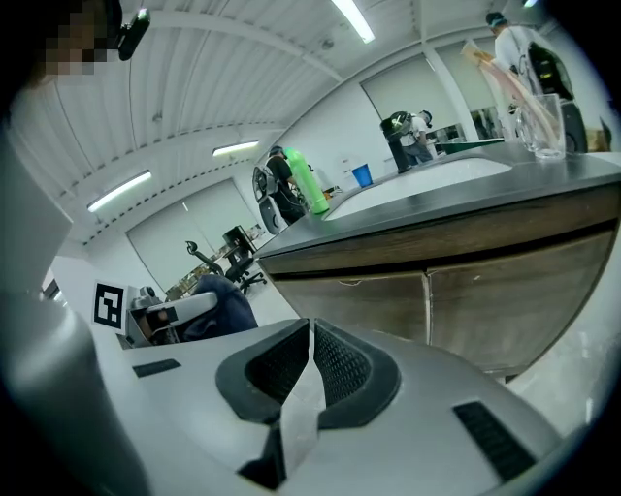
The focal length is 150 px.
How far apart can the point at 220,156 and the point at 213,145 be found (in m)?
0.77

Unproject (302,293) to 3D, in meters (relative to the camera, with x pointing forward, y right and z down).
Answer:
(0.369, -0.025, 0.120)

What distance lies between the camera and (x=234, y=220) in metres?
4.10

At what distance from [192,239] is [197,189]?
1.41 metres

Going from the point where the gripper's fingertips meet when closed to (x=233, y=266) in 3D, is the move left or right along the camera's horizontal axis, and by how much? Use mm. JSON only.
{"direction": "left", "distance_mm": 1116}

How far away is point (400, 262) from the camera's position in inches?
7.33

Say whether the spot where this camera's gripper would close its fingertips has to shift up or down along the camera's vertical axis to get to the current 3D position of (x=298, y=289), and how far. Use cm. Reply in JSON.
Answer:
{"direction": "down", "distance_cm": 5.6}

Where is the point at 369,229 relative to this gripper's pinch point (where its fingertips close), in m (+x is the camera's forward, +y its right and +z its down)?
(0.080, 0.083, -0.077)

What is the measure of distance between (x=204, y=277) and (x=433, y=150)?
3253mm

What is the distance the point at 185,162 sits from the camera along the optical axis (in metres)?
2.35

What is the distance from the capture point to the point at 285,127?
3267 millimetres

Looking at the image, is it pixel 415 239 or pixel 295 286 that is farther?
pixel 295 286

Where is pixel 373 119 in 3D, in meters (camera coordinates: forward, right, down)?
(2.381, 1.284, -2.682)

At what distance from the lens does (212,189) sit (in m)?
3.68

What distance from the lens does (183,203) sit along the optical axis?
10.271 feet

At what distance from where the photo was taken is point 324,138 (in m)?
3.08

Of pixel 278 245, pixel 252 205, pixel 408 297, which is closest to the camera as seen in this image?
pixel 408 297

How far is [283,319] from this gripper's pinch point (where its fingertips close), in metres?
1.33

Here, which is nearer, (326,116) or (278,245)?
(278,245)

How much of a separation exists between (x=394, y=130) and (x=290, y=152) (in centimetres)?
33.5

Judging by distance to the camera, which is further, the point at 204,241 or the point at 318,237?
the point at 204,241

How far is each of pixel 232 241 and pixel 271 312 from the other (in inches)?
113.08

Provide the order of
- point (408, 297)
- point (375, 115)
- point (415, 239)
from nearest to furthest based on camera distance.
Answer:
point (415, 239)
point (408, 297)
point (375, 115)

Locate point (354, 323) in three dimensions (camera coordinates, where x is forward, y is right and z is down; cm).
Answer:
(33.5, 10.6, 19.1)

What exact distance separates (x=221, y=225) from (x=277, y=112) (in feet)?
10.84

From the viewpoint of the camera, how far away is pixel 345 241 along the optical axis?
0.21 metres

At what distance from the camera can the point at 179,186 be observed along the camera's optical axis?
9.667 ft
